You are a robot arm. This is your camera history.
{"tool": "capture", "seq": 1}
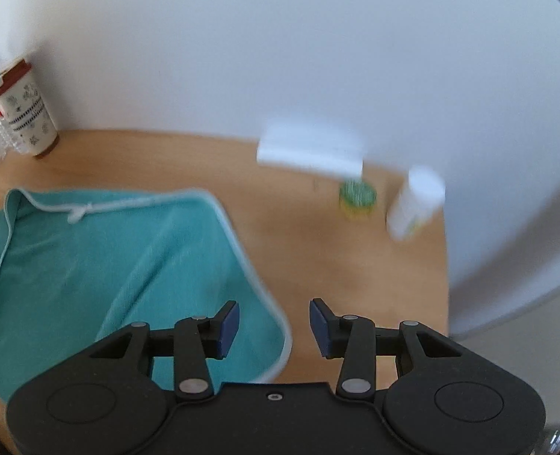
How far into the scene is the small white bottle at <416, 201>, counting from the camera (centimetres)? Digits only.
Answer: 23.1
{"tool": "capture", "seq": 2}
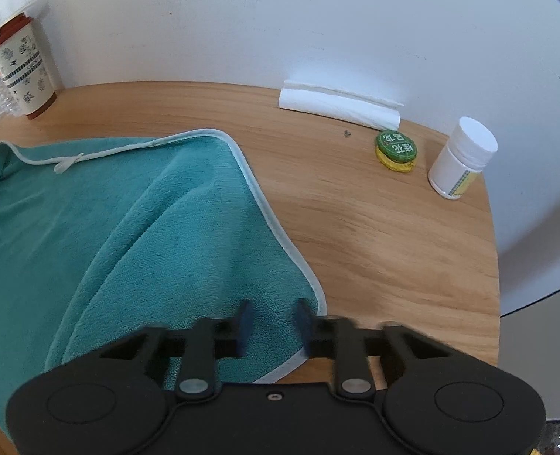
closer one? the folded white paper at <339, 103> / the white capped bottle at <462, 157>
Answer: white capped bottle
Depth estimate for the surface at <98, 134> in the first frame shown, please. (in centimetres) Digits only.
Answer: 38.3
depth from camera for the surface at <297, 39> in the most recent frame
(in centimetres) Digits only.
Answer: 22.1
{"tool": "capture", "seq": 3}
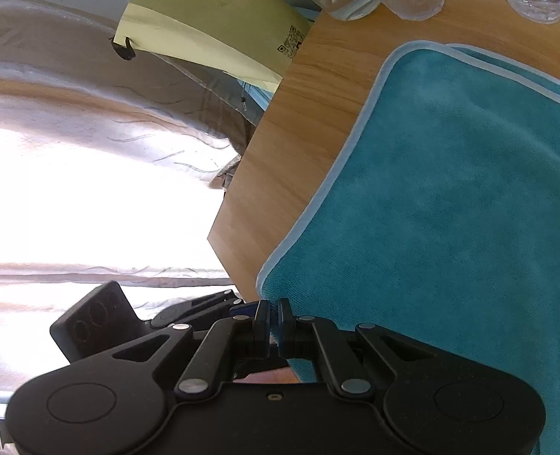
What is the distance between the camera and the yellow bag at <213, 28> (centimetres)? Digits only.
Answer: 25.6
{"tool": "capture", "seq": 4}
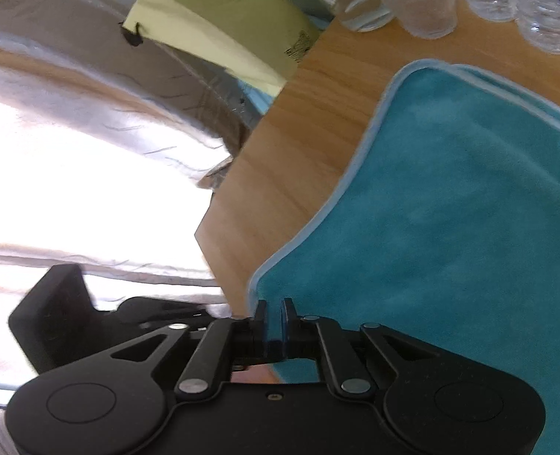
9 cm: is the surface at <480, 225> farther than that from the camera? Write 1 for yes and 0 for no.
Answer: 1
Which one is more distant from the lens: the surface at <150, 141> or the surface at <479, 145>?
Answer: surface at <150, 141>
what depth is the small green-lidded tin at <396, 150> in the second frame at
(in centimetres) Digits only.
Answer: 23.2
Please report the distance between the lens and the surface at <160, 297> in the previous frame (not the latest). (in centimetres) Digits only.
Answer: 100.5
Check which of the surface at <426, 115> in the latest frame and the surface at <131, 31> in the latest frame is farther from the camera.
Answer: surface at <131, 31> in the latest frame
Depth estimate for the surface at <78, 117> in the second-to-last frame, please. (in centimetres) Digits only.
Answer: 48.8
